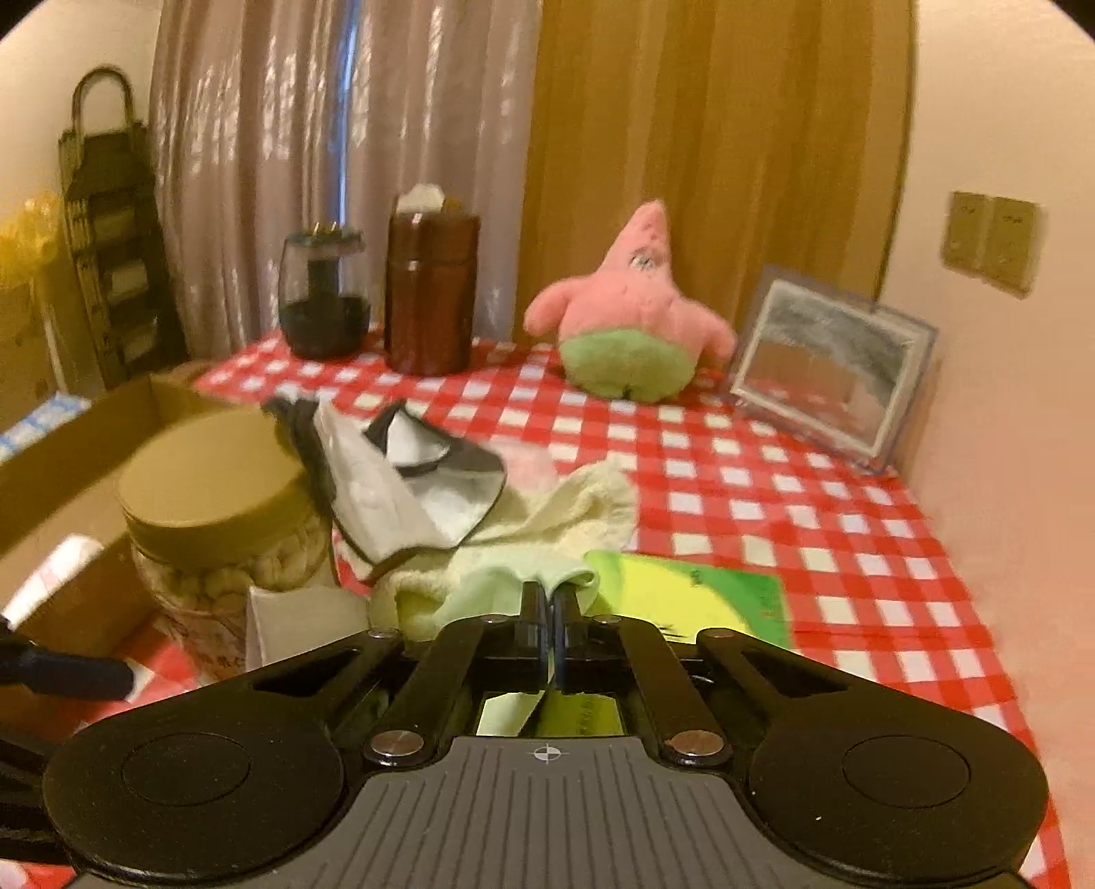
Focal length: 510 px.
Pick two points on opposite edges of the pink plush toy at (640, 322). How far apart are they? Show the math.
Physical size ≈ 16.2 cm
Opposite edges: (596, 270), (690, 380)
Size in the image = sqrt((690 - 596)^2 + (380 - 270)^2) = 145 px
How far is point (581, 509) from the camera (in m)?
0.308
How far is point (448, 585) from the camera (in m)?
0.246
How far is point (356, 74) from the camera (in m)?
1.174
